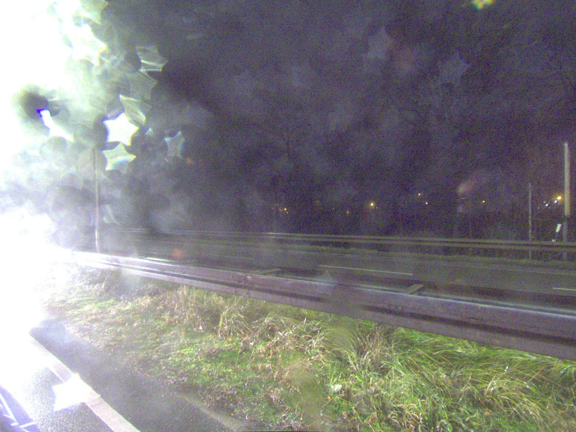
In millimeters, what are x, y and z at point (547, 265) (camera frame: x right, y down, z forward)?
(7772, 1450, 10862)

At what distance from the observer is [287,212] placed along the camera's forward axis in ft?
155

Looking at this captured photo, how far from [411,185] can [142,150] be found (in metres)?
60.1

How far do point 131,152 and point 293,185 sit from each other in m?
40.5

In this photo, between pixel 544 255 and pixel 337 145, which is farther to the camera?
pixel 337 145

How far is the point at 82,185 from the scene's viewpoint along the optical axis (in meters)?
54.6

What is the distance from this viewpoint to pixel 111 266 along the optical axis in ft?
22.5

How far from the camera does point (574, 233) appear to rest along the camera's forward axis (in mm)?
11294

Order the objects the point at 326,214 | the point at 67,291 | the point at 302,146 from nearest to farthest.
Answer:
the point at 67,291, the point at 326,214, the point at 302,146

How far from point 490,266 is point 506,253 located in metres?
2.34

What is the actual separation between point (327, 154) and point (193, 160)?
21630mm

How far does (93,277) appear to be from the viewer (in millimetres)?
7860

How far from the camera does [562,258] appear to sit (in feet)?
40.6

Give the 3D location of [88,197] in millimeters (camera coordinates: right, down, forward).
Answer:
(-31088, -2780, 55521)

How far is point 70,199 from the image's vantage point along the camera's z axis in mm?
50316

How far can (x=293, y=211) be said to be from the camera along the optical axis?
162ft

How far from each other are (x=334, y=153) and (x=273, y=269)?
29204mm

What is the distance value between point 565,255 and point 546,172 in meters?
2.79

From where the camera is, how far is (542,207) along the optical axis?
39.2 ft

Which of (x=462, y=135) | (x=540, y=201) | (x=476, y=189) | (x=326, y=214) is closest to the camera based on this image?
(x=540, y=201)

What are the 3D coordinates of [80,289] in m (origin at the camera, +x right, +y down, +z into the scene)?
(-4.53, 1.56, 7.76)

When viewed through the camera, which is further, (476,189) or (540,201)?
(476,189)
